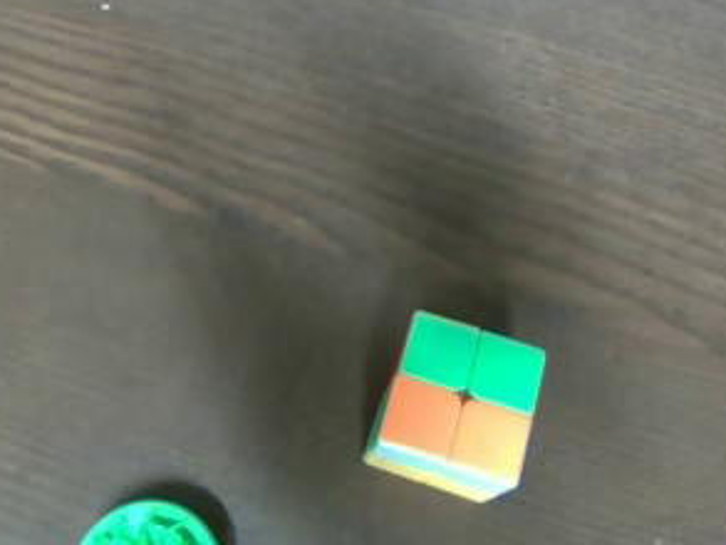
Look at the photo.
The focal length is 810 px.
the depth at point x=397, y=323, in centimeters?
33.9
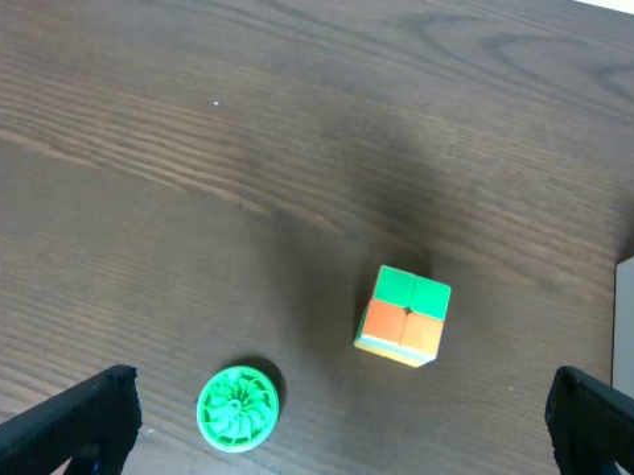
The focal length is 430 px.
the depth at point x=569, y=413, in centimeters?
9.0
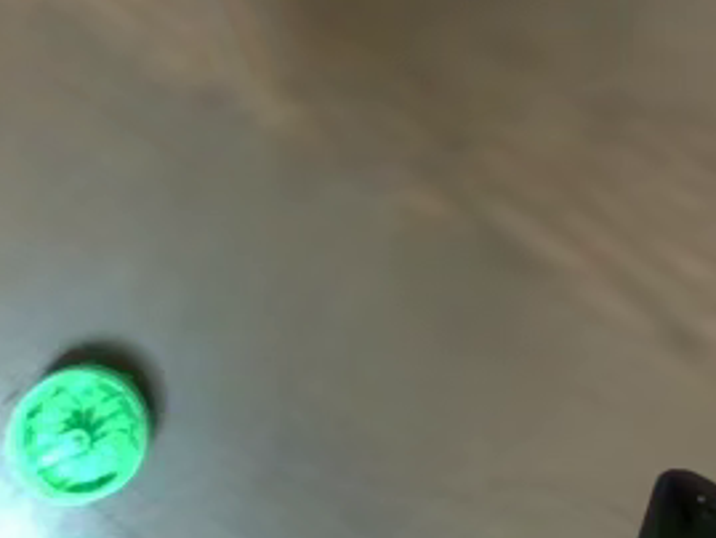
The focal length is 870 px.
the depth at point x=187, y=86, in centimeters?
35.2
